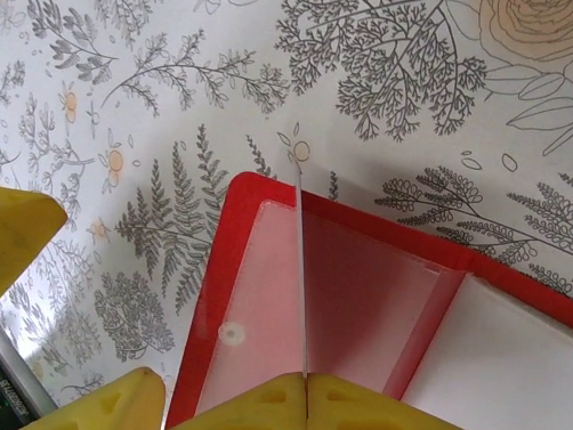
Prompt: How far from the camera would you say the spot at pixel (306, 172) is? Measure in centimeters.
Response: Depth: 16.5 centimeters.

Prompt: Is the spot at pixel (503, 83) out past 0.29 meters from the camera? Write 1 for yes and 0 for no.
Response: 0

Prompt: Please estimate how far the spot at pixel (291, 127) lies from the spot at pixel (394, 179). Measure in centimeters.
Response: About 4.6 centimeters.

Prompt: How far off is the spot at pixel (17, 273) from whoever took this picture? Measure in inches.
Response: Close to 7.6 inches.

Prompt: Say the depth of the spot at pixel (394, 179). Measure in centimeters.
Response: Roughly 14.4 centimeters from the viewpoint.

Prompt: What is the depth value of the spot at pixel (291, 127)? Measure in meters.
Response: About 0.168 meters from the camera.

